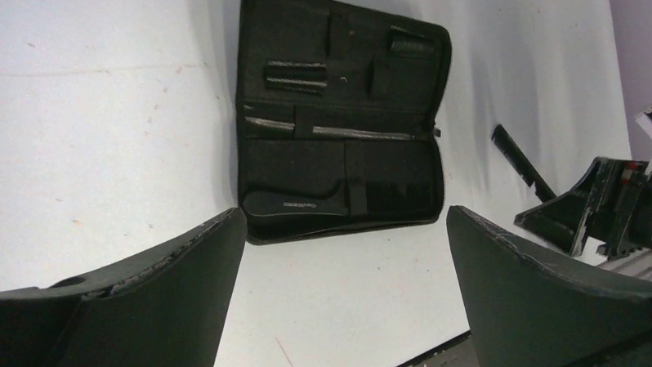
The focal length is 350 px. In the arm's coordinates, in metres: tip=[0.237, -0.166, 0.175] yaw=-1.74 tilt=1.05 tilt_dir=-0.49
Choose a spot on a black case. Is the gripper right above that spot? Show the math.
Black case: at (345, 64)
Spot straight below the gripper: (254, 211)
Error right in the picture ≈ 0.079 m
Error up in the picture ≈ 0.135 m
Picture right, in the arm's axes = (cos(yaw), sin(yaw)) = (cos(-1.74), sin(-1.74)) = (-0.168, -0.986)
Picture up, in the arm's axes = (-sin(yaw), cos(yaw)) = (0.986, -0.168)
Move = error right × picture right + error up × picture up = 0.079 × (-0.168, -0.986) + 0.135 × (0.986, -0.168) = (0.120, -0.101) m
New position = tip + move = (0.237, -0.166) + (0.120, -0.101) = (0.357, -0.267) m
Length of the move = √(0.120² + (-0.101)²) = 0.157 m
Lined up (within 0.02 m)? 0.157 ≥ 0.02, so no
